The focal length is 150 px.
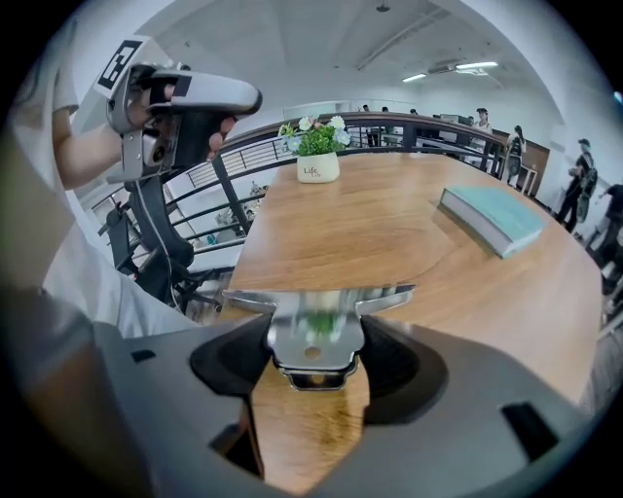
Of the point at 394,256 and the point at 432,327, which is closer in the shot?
the point at 432,327

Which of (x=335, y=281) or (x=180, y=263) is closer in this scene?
(x=335, y=281)

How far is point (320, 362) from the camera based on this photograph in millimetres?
62

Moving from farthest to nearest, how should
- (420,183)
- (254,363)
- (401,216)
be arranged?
(420,183) → (401,216) → (254,363)

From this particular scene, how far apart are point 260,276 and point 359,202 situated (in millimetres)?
232

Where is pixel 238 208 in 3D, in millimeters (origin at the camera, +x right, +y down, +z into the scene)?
(-550, -256, 937)

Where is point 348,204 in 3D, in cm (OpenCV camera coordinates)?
(6.4, -8.2, 28.7)

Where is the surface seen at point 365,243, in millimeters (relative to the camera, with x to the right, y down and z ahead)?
(69, -2, 200)

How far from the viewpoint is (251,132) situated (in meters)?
0.67

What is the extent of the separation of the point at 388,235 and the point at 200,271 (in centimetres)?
153.1

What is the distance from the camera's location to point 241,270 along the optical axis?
7.62 inches

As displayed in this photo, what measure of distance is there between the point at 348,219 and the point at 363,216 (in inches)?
1.07

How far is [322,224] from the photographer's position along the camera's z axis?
24.7 centimetres

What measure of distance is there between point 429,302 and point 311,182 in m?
0.39

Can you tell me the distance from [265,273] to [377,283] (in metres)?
0.14

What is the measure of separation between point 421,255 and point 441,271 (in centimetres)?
3.4

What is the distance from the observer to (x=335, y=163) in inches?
15.02

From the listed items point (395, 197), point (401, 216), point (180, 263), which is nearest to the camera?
point (401, 216)

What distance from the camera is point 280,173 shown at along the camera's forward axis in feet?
1.83

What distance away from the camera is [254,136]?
0.68 metres

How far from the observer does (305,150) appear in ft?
1.13

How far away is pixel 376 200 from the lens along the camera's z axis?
28.5 centimetres

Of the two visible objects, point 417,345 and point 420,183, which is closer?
point 417,345
